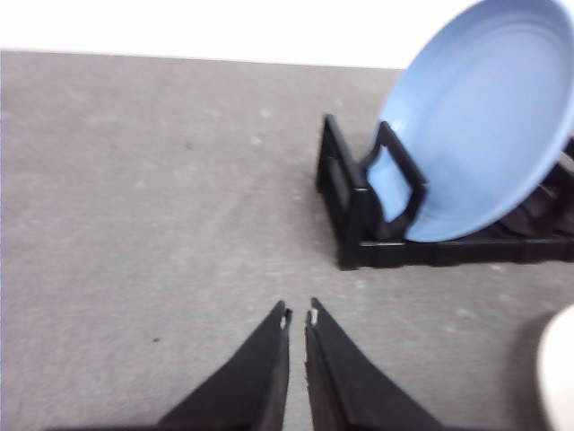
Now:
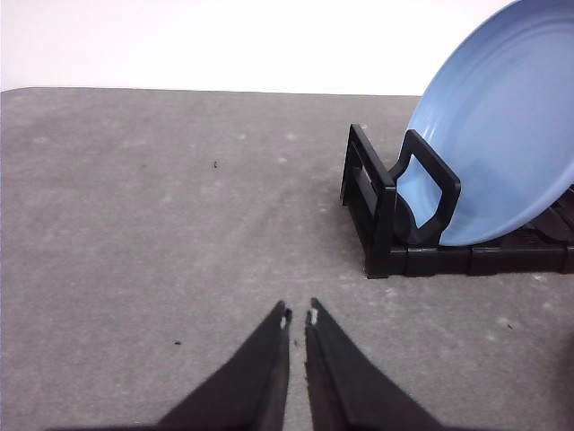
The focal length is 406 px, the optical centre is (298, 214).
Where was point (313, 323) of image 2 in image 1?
on the gripper
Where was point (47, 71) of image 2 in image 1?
out of view
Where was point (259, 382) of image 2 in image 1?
on the gripper
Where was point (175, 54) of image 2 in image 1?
out of view
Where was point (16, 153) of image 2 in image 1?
out of view
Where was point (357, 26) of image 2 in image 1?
out of view
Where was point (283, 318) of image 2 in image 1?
on the gripper
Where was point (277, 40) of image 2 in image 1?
out of view
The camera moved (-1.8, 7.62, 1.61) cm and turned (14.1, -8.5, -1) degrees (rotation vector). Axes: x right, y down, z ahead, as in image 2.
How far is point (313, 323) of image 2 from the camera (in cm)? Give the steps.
In image 1: it moves with the camera, so can't triangulate
Estimated depth ≈ 11.0 cm
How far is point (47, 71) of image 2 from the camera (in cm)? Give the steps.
In image 1: out of view, so can't triangulate
Estimated depth ≈ 65.4 cm
